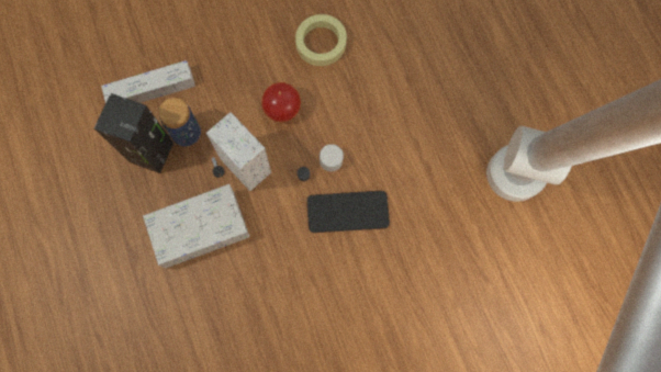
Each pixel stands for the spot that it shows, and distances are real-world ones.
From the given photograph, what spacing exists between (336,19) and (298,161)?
0.318 m

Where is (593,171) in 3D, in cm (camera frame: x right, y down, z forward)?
(51.3, -2.6, 114.9)

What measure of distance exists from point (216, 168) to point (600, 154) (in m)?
0.687

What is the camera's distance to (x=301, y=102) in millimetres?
1171

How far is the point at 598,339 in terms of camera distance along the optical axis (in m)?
1.062

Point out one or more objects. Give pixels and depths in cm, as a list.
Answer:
- box (195, 226): 104.0 cm
- phone (348, 211): 110.4 cm

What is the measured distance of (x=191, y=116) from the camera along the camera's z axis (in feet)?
3.462

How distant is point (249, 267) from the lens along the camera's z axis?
42.37 inches

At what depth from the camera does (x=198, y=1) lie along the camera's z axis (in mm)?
1228

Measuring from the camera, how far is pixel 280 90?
3.604 ft

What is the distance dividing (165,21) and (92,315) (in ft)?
2.133

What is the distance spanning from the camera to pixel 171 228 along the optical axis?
103.8 cm

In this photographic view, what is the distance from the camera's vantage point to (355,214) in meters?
1.103

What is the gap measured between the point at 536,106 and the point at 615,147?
488 mm

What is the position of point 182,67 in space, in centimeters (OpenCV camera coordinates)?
(-30.9, -24.7, 114.2)
